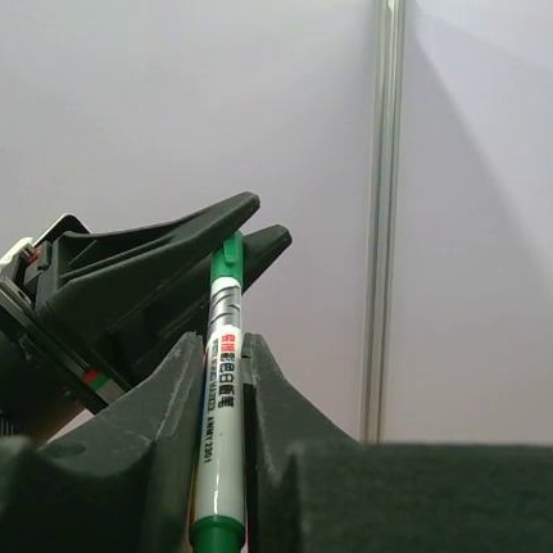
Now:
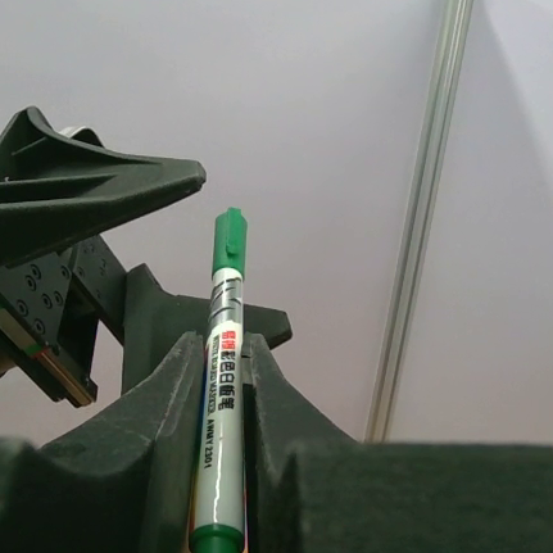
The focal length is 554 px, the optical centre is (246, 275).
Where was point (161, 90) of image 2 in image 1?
[107, 150]
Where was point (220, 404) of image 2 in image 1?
moved
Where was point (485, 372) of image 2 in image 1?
[468, 393]
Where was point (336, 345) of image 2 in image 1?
[316, 384]
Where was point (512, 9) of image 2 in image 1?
[442, 36]
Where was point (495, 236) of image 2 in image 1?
[458, 256]
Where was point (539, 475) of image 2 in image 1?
on the gripper
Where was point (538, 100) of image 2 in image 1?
[480, 120]
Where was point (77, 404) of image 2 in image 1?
hidden
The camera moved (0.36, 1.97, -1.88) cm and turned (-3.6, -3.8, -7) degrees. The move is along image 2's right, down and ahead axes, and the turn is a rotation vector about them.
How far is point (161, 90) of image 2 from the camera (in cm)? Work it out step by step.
Same point in image 1: (107, 150)
Lens distortion: small
Corrected for the turn = (107, 150) rotated by (3.6, 3.8, 7) degrees = (162, 101)
Parallax in y = 101 − 90 = 11 px
Pixels from centre = 101 − 275 = -174 px
Depth = (focal length × move down − pixels from centre × move ahead) ÷ parallax = (554 × 1.97 − (-174) × (-1.88)) ÷ 11 = (1091.38 − 327.12) ÷ 11 = 764.26 ÷ 11 = 69.5 cm
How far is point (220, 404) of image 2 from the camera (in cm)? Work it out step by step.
Same point in image 1: it moved, so can't triangulate
Depth by eye ≈ 11.6 cm
